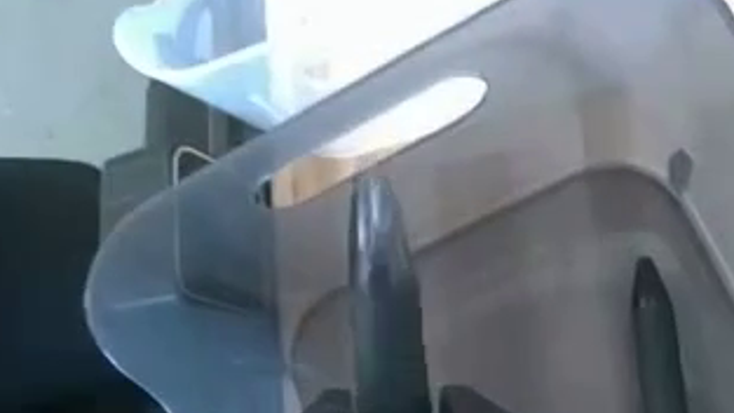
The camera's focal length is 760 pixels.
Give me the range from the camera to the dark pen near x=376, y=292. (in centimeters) 9.6 centimeters
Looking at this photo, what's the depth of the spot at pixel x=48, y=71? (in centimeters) 119.9 centimeters
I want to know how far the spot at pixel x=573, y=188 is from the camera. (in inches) 8.4 inches
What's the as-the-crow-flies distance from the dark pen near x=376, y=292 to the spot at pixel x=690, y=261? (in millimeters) 129 millimeters
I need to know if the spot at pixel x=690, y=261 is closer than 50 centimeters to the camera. yes
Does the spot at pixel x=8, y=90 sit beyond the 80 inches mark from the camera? no
